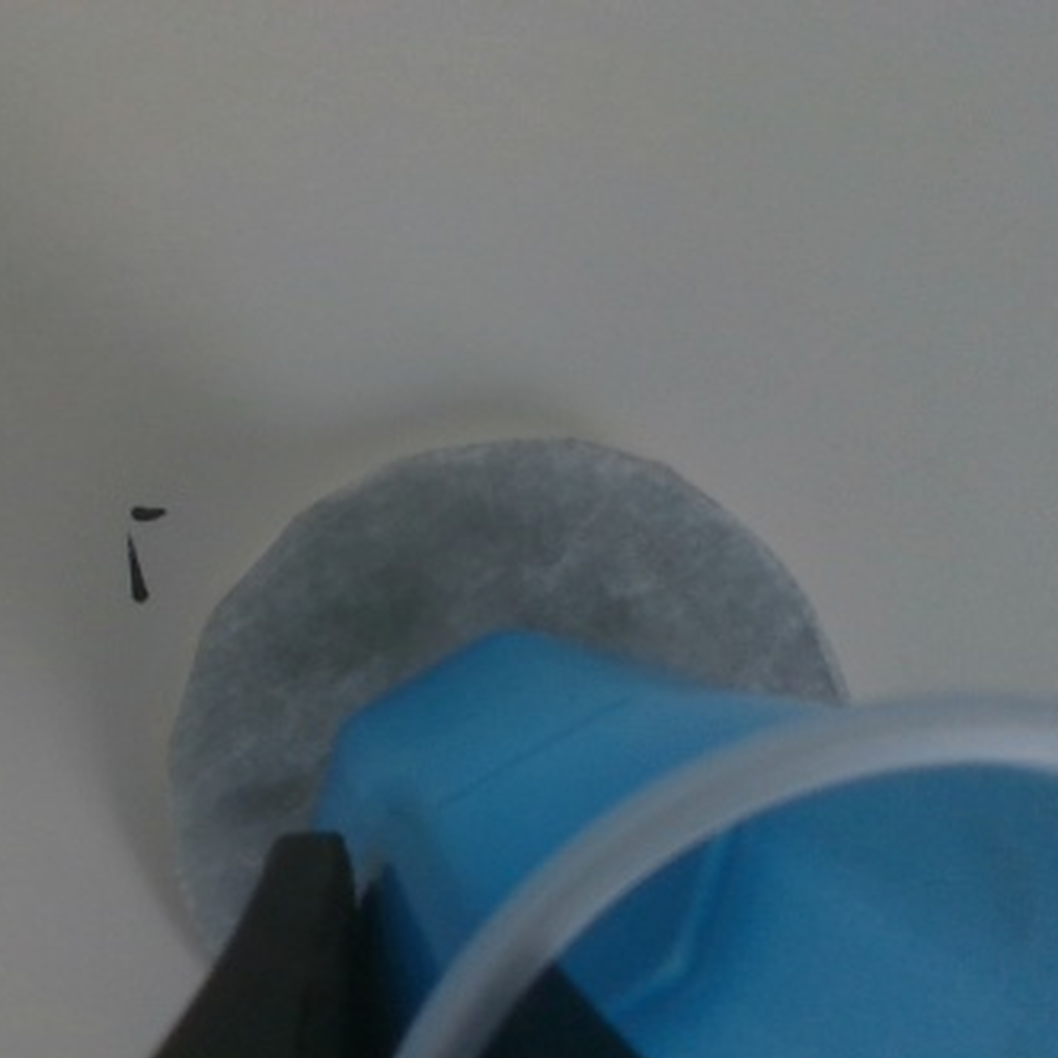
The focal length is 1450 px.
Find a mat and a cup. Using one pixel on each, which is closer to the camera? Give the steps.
Mat: at (500, 608), depth ≈ 18.7 cm
Cup: at (819, 928), depth ≈ 15.2 cm
Comparison: 15.2 < 18.7
Closer: cup
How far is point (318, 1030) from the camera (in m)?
0.089
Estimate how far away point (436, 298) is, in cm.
19.7
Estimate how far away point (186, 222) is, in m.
0.195
